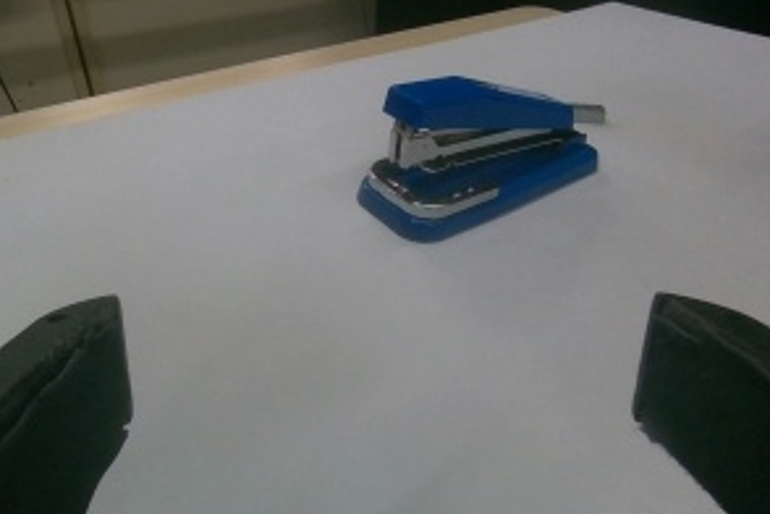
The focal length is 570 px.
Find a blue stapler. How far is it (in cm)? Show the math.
Location: (485, 148)
Endpoints: (468, 227), (497, 85)
Size in the image = sqrt((497 - 468)**2 + (227 - 85)**2) = 145 px
True size ~ 6.7 cm
Depth = focal length * true size / size in the image = 570 * 6.7 / 145 = 26.3 cm
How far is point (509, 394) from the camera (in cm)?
19.5
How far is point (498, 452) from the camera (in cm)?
17.7
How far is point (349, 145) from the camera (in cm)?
34.0
